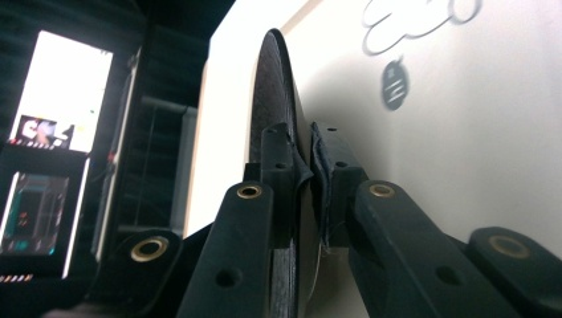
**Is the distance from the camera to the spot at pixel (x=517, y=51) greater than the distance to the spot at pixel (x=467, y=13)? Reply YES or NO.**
NO

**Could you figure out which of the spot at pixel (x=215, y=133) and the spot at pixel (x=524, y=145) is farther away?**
the spot at pixel (x=215, y=133)

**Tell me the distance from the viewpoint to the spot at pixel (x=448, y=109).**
14.5 cm

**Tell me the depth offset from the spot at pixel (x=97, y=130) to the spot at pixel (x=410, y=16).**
-153.9 cm

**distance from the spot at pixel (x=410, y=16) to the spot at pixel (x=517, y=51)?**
7.0 cm

